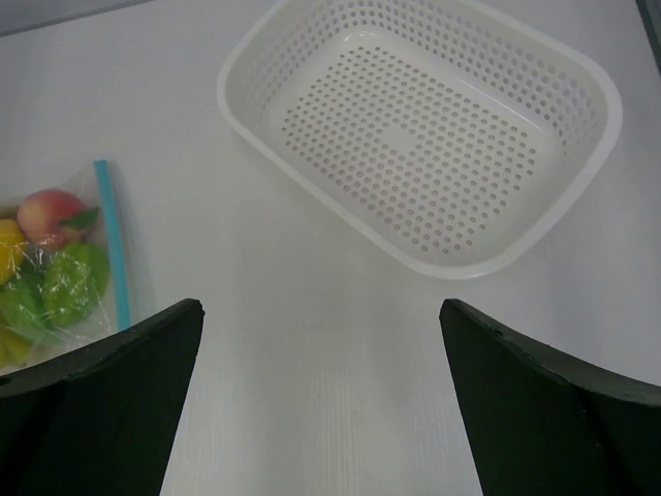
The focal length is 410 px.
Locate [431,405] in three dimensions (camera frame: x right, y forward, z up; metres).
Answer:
(0.093, 0.371, -0.142)

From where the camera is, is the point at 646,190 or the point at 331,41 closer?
the point at 646,190

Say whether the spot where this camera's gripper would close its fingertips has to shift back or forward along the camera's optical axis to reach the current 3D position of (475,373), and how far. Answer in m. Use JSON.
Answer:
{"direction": "back", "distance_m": 0.034}

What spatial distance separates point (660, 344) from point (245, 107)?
45.9cm

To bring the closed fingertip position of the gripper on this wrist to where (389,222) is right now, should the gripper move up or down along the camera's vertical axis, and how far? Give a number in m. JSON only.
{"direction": "up", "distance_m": 0.050}

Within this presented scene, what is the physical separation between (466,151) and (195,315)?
1.202 feet

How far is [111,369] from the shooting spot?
0.086 meters

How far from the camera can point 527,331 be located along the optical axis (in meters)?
0.370

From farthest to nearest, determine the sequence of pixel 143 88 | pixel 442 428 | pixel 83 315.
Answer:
pixel 143 88 > pixel 83 315 > pixel 442 428

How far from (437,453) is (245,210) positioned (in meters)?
0.319

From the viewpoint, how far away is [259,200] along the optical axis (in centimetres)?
46.9

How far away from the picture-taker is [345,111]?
1.551 ft

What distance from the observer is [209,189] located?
488 mm

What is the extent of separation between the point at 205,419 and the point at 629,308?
0.418 metres

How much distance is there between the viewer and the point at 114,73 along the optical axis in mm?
580

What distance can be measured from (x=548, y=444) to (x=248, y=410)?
37.2cm

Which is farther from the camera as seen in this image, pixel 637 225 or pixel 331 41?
pixel 331 41

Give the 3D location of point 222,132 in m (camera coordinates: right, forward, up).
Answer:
(-0.136, 0.508, 0.149)

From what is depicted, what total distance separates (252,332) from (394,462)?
0.186m

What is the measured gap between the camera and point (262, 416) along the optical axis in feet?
1.315

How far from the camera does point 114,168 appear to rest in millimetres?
531

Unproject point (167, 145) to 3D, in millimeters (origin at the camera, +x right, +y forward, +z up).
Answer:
(-211, 522, 138)

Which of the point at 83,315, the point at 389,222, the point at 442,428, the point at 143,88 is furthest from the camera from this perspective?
the point at 143,88

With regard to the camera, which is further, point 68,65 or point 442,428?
point 68,65

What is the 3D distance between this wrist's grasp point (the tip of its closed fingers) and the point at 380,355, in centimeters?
26.2

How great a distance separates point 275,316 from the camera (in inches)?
16.78

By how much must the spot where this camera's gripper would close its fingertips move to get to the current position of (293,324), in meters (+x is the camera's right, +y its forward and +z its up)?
(-0.034, 0.270, -0.056)
